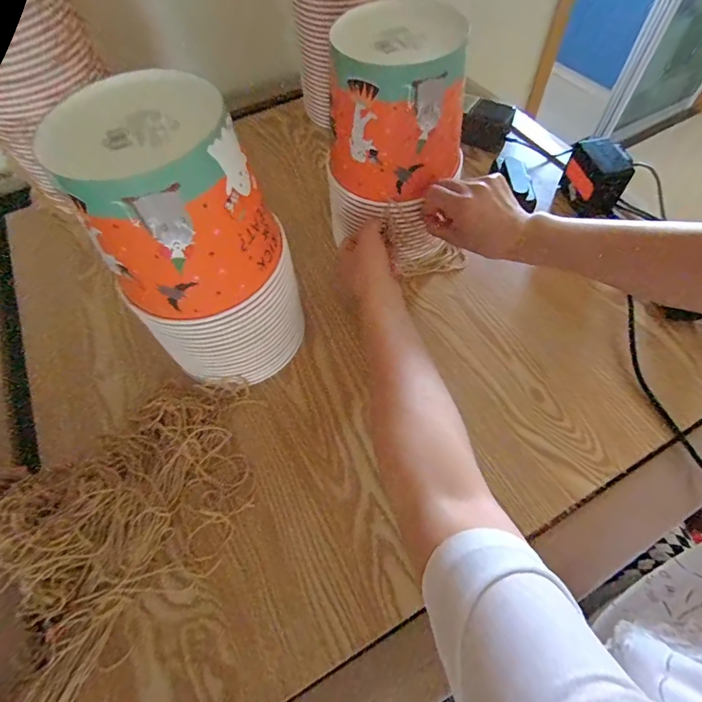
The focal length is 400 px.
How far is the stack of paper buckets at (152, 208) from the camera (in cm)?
38.3
